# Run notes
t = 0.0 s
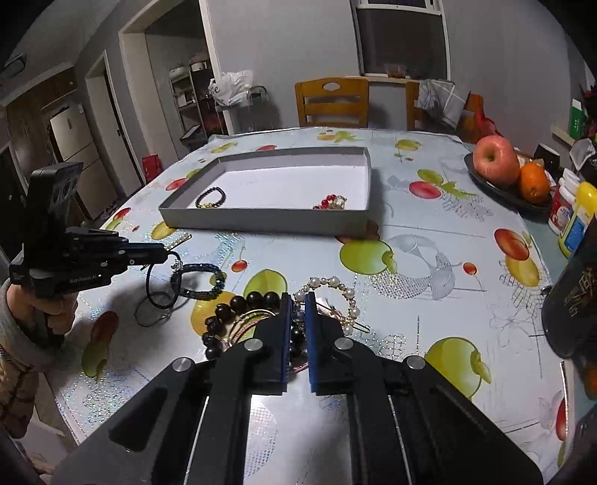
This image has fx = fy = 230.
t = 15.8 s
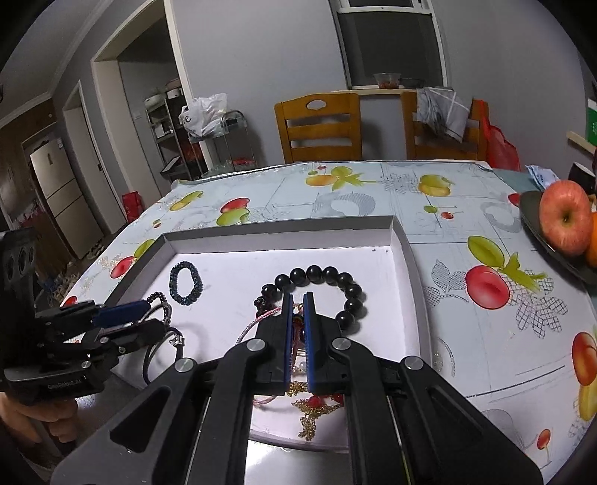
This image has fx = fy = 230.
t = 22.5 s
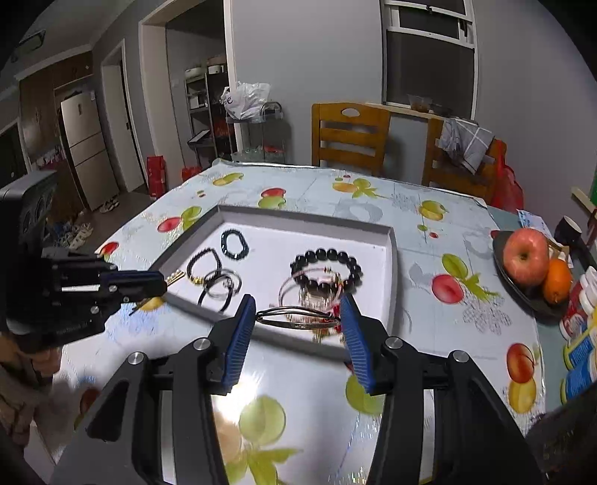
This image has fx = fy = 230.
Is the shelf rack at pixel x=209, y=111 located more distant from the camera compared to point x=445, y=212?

Yes.

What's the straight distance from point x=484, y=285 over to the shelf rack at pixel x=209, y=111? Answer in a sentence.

A string stretched from point x=484, y=285 to the shelf rack at pixel x=209, y=111 would measure 260.8 centimetres.

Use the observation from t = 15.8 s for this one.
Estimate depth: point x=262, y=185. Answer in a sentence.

The camera is separated from point x=262, y=185 by 42.6 centimetres.

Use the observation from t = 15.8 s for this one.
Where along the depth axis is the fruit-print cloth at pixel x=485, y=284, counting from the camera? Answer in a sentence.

The depth of the fruit-print cloth at pixel x=485, y=284 is 15.9 centimetres.

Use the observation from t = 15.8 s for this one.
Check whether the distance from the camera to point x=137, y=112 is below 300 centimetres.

Yes.

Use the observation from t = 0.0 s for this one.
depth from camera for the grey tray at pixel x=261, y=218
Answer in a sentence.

Seen from the camera, the grey tray at pixel x=261, y=218 lies at a depth of 25.6 centimetres.

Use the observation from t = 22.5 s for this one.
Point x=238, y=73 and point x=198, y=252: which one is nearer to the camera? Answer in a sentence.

Weighing point x=238, y=73 against point x=198, y=252 for camera distance, the nearer is point x=198, y=252.

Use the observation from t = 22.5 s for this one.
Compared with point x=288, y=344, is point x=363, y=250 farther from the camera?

Yes.

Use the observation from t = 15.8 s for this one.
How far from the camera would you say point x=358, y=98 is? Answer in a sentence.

Measured from the camera, point x=358, y=98 is 81.1 centimetres away.

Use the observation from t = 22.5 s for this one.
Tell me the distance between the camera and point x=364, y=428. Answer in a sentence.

Point x=364, y=428 has a depth from the camera of 14.4 centimetres.

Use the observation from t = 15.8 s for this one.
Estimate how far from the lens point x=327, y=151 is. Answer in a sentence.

The distance between the lens and point x=327, y=151 is 102.3 centimetres.

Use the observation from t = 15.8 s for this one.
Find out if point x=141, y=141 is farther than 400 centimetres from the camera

No.

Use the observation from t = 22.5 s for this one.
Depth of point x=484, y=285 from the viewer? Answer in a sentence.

Point x=484, y=285 lies at roughly 25.0 centimetres from the camera.

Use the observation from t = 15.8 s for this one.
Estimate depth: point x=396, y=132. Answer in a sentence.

By my estimate, point x=396, y=132 is 97.7 centimetres from the camera.

